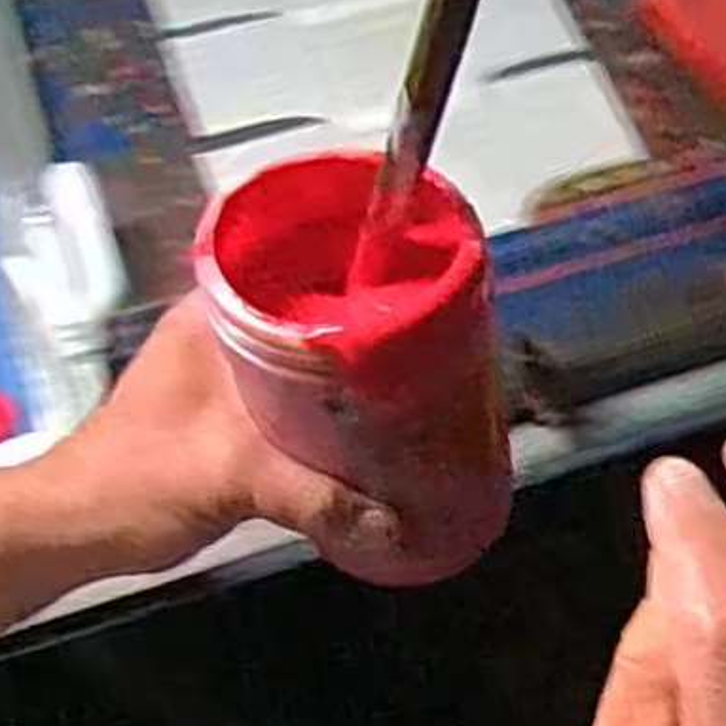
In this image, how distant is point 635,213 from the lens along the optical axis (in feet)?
2.58

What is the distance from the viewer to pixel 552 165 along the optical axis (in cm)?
80.6

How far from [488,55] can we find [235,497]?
0.55 meters

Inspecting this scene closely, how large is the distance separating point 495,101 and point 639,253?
0.16 m

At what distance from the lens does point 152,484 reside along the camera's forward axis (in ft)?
1.38

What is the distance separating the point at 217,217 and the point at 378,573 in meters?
0.15

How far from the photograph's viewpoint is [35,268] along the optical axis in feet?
2.56

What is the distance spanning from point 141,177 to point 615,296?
1.084 ft

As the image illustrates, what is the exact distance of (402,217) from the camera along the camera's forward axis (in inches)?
16.20

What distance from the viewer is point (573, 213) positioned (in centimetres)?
79.0

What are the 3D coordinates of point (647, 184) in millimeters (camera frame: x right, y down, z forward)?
(199, -124, 802)

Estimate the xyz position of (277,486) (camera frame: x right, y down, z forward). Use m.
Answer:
(-0.029, 0.044, 0.413)

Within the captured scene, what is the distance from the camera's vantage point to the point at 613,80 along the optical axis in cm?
85.8

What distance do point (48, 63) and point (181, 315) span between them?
0.55m

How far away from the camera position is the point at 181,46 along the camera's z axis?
0.92 m

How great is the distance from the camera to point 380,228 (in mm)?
404

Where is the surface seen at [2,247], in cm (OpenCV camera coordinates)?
(-22.0, -6.8, 78.9)

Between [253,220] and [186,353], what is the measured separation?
5.9cm
